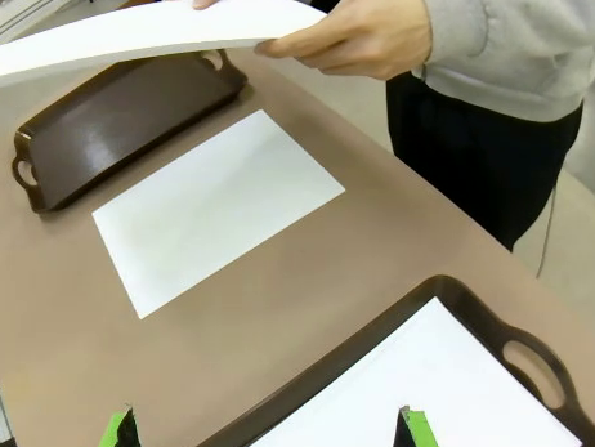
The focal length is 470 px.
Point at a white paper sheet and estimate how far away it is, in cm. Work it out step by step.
Position in the image: (246, 183)
Edge pixels: (116, 265), (301, 149)
Size in the image = √((301 - 116)² + (265 - 149)²) = 218 px
Real size ≈ 29.4 cm
Depth = focal length × real size / size in the image = 470 × 29.4 / 218 = 63.4 cm
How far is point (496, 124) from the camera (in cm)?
58.5
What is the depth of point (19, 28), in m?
3.402
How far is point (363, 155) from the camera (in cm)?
58.8
